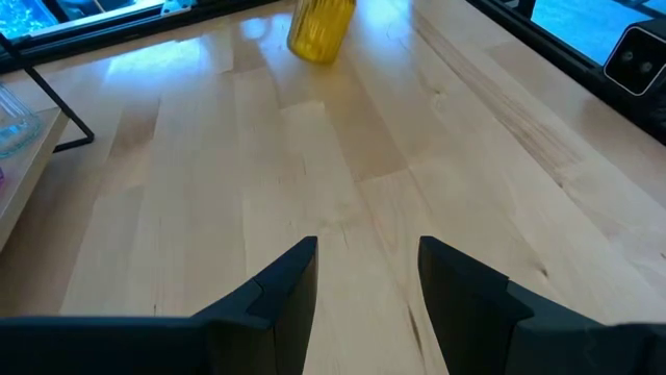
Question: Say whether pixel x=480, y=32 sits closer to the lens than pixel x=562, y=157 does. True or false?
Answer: false

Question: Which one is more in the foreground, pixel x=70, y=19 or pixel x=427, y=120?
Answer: pixel x=427, y=120

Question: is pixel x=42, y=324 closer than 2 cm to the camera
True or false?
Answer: false

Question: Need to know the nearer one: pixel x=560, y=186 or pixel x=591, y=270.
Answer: pixel x=591, y=270

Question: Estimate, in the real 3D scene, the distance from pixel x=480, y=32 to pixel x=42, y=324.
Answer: 46.3 cm

